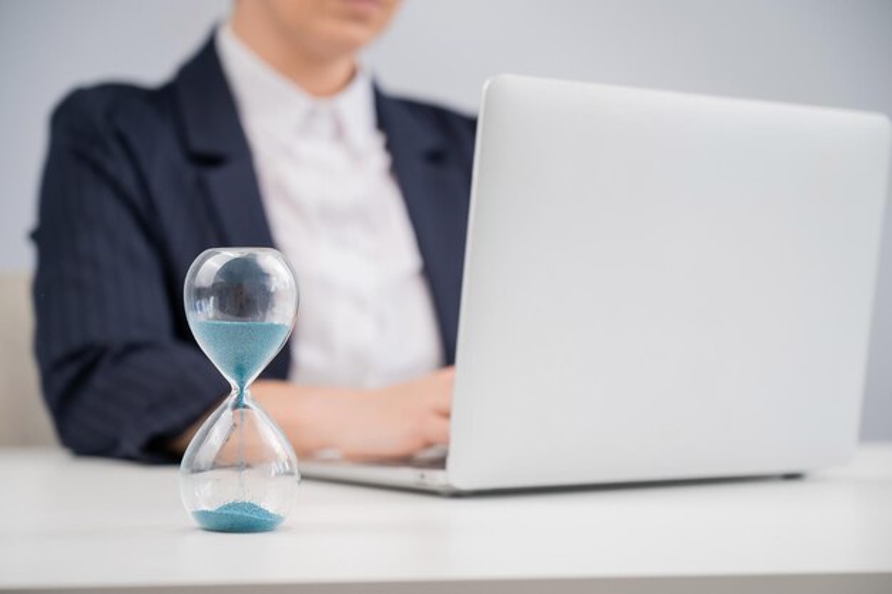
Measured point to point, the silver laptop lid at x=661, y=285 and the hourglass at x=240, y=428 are 0.31 m apart.
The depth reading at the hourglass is 1.08 m.
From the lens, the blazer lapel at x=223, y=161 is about 1.70 m away.
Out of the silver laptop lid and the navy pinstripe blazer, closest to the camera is the silver laptop lid.
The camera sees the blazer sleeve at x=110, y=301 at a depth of 1.56 m.
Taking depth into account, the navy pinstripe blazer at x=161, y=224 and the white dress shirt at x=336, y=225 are 0.18 m apart.
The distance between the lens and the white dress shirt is 1.77 m.
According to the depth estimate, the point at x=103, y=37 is 2.36 m from the camera.
